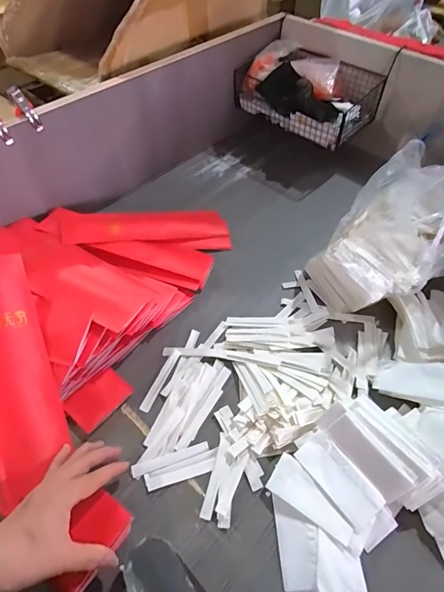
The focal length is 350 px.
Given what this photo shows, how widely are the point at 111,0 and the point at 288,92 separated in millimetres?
574

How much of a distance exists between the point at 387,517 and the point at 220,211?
53.3 centimetres

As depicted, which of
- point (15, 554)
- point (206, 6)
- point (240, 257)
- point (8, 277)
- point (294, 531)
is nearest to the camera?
point (15, 554)

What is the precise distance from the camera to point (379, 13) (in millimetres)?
861

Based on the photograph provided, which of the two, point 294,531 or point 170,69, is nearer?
point 294,531

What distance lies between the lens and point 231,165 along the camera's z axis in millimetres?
782

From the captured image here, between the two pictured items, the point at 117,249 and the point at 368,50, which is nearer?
the point at 117,249

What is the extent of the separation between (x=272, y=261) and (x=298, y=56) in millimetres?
466

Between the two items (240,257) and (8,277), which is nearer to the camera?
(8,277)

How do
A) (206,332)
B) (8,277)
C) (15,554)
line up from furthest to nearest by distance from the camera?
(206,332)
(8,277)
(15,554)

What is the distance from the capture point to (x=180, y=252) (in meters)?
0.600

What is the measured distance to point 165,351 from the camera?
1.655ft

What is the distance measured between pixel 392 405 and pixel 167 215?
46.7cm

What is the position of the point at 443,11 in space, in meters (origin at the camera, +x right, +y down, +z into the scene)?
(0.779, -0.998, 1.241)

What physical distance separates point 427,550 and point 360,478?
0.096 meters

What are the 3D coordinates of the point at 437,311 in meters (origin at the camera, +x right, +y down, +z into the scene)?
(0.333, 0.024, 0.546)

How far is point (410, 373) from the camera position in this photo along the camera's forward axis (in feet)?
1.509

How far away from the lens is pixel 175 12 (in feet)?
2.092

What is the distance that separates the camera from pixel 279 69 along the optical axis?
0.716 m

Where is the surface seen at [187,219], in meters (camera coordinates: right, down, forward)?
(-0.062, -0.138, 0.641)

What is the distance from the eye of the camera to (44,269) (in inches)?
19.14

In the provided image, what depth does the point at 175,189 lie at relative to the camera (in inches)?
28.14

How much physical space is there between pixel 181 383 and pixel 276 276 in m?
0.240
